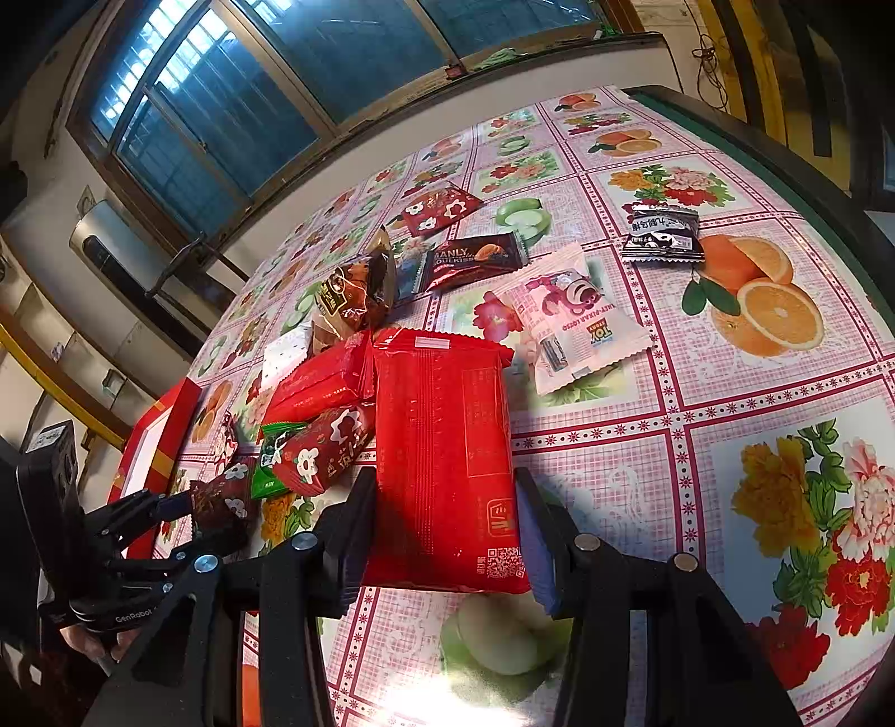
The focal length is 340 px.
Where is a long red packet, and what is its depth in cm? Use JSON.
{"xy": [446, 531], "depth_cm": 10.2}
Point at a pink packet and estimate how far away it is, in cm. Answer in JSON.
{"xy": [579, 329], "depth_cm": 13.1}
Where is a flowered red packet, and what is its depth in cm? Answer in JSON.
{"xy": [433, 210], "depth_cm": 29.2}
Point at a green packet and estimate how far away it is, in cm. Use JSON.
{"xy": [278, 433], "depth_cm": 20.6}
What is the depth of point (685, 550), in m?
0.08
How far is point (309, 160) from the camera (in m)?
1.22
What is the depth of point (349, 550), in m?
0.08
